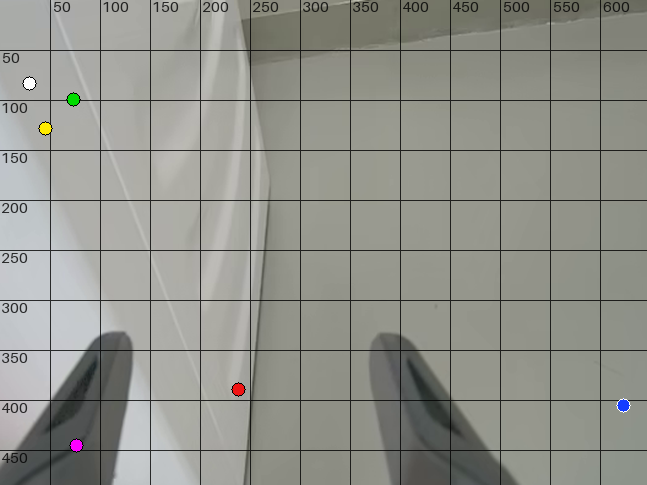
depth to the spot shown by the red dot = 431mm
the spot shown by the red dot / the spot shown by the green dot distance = 285mm
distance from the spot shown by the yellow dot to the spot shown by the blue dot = 450mm
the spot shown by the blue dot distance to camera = 469mm
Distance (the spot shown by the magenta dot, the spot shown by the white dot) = 137mm
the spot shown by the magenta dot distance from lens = 68mm
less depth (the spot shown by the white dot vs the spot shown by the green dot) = The spot shown by the white dot
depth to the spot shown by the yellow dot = 176mm
